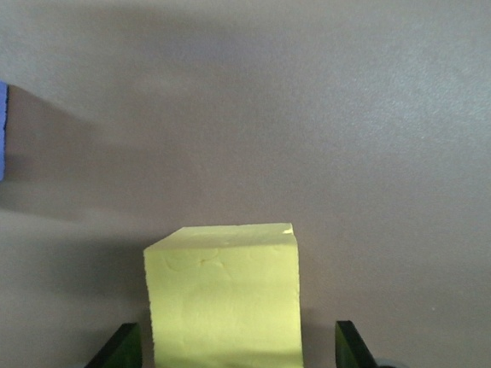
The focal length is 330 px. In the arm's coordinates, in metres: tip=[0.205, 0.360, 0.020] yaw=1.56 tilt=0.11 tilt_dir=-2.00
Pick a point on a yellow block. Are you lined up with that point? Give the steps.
Yellow block: pixel (226, 302)
Going straight down, the gripper lands at: (239, 326)
Error right in the picture ≈ 0.002 m
Error up in the picture ≈ 0.026 m
Picture right, in the arm's axes = (cos(yaw), sin(yaw)) = (cos(1.56), sin(1.56)) = (0.011, 1.000)
Picture up, in the arm's axes = (-sin(yaw), cos(yaw)) = (-1.000, 0.011)
Move = error right × picture right + error up × picture up = 0.002 × (0.011, 1.000) + 0.026 × (-1.000, 0.011) = (-0.026, 0.002) m
Goal = tip + move = (0.205, 0.360) + (-0.026, 0.002) = (0.179, 0.362) m
Distance to move = √((-0.026)² + 0.002²) = 0.026 m
Lined up (within 0.02 m)? 0.026 ≥ 0.02, so no
